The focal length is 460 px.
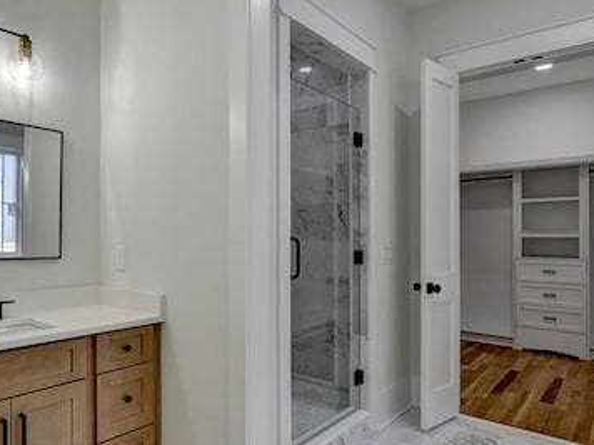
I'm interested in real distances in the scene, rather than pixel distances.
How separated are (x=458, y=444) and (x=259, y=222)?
208 centimetres

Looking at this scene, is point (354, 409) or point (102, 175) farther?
point (354, 409)

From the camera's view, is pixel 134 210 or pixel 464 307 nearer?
pixel 134 210

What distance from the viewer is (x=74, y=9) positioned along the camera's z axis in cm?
225

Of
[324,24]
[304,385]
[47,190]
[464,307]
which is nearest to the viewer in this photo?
[47,190]

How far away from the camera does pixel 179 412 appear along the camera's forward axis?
1.94 m

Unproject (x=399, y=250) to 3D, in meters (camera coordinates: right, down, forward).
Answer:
(0.71, 0.21, 3.50)

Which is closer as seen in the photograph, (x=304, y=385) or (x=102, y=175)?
(x=102, y=175)

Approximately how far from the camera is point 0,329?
175 cm

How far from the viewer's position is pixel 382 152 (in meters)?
3.27

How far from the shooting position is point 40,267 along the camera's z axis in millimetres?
2085

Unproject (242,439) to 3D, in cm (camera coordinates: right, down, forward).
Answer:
(-21, 83, 171)

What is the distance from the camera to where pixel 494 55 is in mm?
3391

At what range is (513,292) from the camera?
18.0 ft

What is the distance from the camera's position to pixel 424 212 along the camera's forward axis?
3.15 m

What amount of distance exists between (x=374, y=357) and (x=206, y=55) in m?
2.15

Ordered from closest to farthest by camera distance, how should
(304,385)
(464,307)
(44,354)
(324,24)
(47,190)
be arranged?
1. (44,354)
2. (47,190)
3. (324,24)
4. (304,385)
5. (464,307)

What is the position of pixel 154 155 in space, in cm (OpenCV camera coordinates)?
(-68, -31, 207)

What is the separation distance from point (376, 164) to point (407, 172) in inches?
22.4

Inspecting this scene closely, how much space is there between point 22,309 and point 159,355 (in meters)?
0.70

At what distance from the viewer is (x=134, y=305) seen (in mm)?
2103

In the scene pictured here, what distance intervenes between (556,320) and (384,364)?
2.84m

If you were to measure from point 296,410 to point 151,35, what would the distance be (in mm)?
2346
